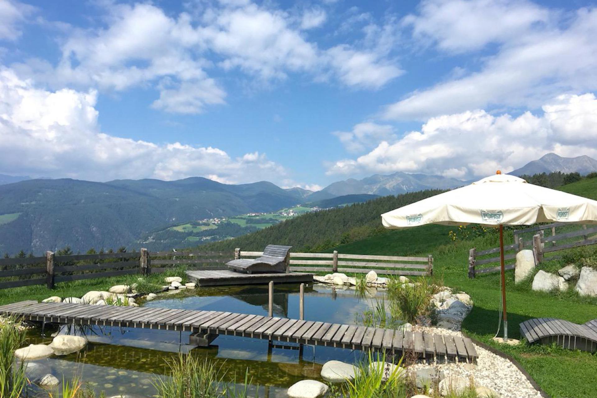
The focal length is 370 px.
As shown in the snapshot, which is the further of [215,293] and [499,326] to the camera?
[215,293]

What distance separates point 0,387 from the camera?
436 centimetres

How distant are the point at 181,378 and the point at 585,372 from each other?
585 cm

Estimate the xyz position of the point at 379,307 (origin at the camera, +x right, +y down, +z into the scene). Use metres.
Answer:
(2.19, 2.96, 10.02)

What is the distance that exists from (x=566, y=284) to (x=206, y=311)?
33.5 feet

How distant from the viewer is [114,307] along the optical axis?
8617 millimetres

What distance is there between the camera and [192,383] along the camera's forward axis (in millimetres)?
4461

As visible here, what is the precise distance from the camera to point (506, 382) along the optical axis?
527cm

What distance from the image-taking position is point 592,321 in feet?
23.5

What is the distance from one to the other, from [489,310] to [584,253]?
3.73 m

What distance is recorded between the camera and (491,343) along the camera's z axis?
22.7 feet

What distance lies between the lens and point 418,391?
496cm

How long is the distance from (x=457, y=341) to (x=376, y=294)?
19.8 ft

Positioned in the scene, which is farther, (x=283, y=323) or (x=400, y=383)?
(x=283, y=323)

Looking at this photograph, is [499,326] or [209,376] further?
[499,326]

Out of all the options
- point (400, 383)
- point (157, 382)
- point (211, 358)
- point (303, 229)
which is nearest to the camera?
point (400, 383)

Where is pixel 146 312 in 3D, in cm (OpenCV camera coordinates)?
(-340, 253, 825)

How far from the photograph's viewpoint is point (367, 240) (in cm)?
2900

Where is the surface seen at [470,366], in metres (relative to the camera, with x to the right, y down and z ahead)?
(2.72, 2.65, 5.82)

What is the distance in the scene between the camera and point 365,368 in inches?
209

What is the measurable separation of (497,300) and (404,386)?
7337 millimetres

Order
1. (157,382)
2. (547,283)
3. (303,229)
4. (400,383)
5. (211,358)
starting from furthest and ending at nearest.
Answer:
(303,229) > (547,283) > (211,358) > (157,382) > (400,383)

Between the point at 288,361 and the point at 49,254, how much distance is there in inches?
359
